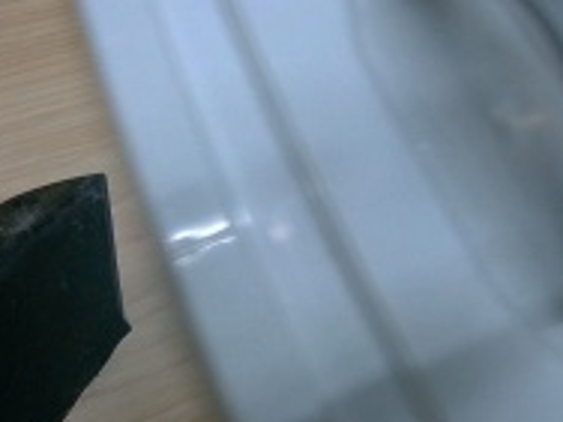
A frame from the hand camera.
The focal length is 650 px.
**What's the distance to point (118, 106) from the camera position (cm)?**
The depth is 16.3 centimetres.

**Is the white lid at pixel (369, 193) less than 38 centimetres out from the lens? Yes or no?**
yes

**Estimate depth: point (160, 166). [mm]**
Point (160, 166) sits about 158 millimetres away.

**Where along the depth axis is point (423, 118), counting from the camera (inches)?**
The depth is 6.7 inches.

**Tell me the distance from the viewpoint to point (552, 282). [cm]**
Somewhere near 15.3 centimetres.

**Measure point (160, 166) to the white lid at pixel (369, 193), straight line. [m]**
I'd say 0.051 metres.

